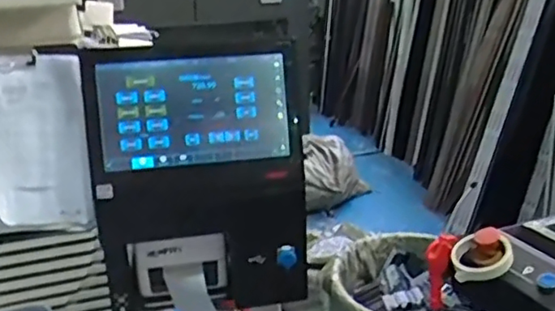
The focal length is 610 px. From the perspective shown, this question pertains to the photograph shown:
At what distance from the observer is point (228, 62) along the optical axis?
1.048 meters

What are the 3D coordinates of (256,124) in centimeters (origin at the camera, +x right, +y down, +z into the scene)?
(-3.6, -5.5, 106.8)

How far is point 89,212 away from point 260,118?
0.339m

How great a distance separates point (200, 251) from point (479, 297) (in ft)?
1.621

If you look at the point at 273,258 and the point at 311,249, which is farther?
the point at 311,249

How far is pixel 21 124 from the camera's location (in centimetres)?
103.6

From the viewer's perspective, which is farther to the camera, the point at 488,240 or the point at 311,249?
the point at 311,249

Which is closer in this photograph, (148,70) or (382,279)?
(148,70)

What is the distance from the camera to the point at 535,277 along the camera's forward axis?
894 millimetres

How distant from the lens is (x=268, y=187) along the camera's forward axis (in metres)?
1.096

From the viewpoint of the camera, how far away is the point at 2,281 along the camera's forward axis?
179.3 centimetres

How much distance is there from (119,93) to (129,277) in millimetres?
348

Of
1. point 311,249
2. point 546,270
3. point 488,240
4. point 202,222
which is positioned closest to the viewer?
point 546,270

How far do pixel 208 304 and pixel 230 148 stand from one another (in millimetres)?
319

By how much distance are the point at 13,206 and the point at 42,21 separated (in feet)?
2.507

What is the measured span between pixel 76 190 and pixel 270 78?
0.391 m

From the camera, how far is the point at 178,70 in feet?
3.422

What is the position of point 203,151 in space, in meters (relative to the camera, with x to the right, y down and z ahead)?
(-0.127, -0.006, 1.045)

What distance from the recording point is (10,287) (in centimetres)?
180.6

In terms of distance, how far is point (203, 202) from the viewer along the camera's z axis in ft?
3.593

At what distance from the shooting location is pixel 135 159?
103.5 centimetres

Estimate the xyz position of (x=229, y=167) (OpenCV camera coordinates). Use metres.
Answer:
(-0.084, 0.020, 1.064)

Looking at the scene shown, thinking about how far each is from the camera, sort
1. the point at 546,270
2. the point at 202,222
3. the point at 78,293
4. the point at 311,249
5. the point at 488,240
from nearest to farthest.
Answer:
the point at 546,270
the point at 488,240
the point at 202,222
the point at 78,293
the point at 311,249
